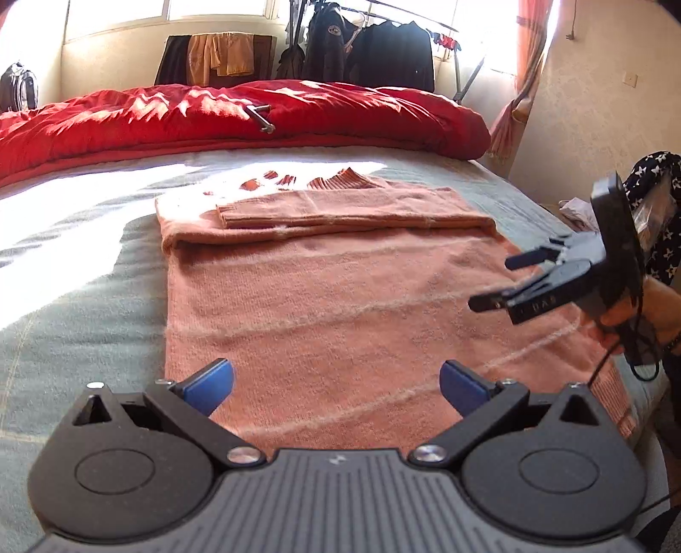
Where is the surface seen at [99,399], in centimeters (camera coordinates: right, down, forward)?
(-7.3, 3.4, 7.3)

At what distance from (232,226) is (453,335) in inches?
10.35

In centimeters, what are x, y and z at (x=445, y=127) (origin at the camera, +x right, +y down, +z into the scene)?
(33.6, -49.5, 85.7)

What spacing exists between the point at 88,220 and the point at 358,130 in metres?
0.675

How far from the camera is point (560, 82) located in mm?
1255

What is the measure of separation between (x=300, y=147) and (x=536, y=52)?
1.861 meters

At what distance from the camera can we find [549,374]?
253mm

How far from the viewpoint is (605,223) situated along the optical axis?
0.163 meters

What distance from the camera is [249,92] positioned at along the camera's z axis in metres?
0.829

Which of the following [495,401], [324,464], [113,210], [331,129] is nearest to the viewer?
[324,464]

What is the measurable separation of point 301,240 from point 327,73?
4.387ft

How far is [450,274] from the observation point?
1.133 feet

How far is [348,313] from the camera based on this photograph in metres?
0.276

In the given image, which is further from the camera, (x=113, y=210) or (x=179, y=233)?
(x=113, y=210)

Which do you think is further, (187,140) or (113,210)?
(187,140)

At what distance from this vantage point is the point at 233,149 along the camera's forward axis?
25.39 inches

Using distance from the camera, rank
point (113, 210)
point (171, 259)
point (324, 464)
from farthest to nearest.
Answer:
point (113, 210)
point (171, 259)
point (324, 464)

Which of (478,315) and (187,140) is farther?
(187,140)

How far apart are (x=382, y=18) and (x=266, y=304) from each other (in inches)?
99.65

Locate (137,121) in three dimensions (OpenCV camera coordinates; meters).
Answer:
(-0.459, -0.380, 0.549)

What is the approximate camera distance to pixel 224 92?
799 mm

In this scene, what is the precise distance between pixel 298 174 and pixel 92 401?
1.726ft

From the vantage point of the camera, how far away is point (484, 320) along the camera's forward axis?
0.982ft
